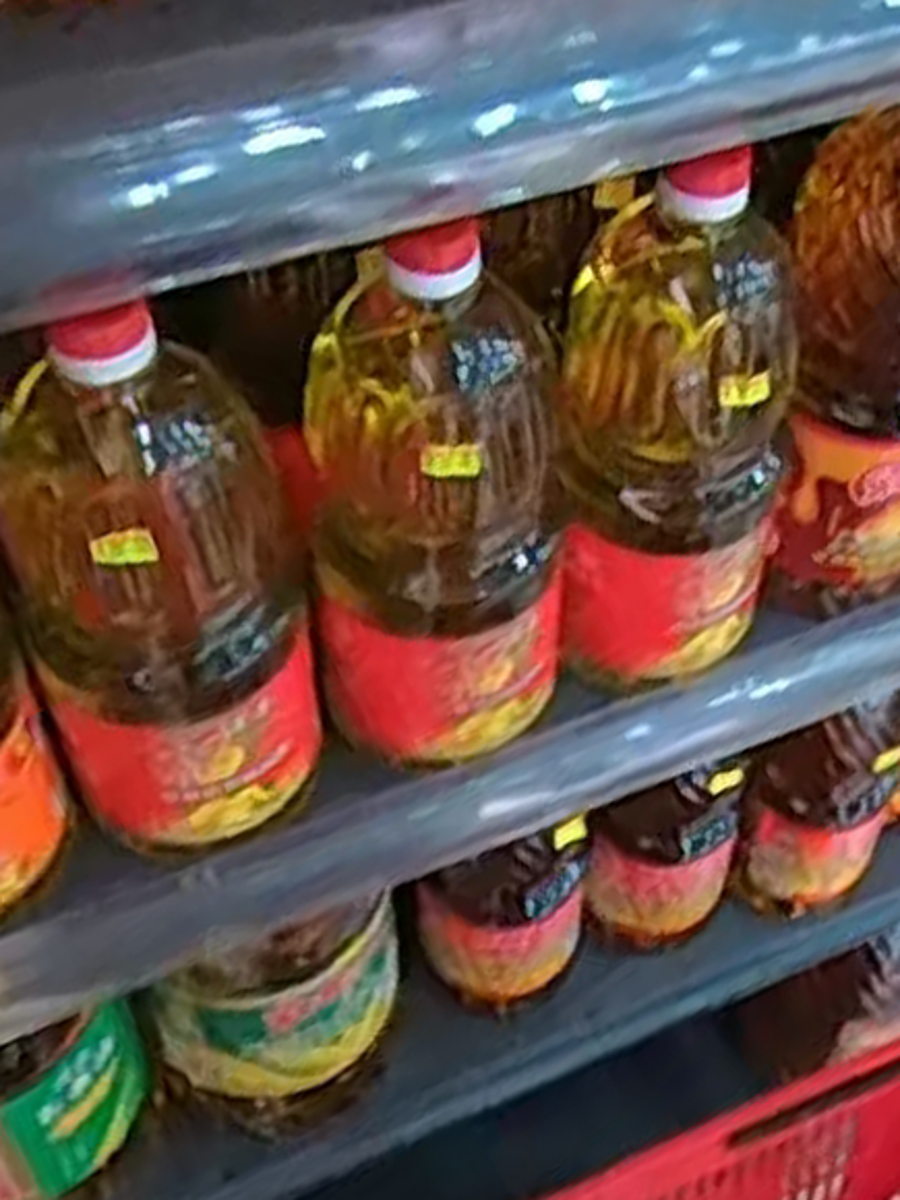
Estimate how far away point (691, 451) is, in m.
0.648
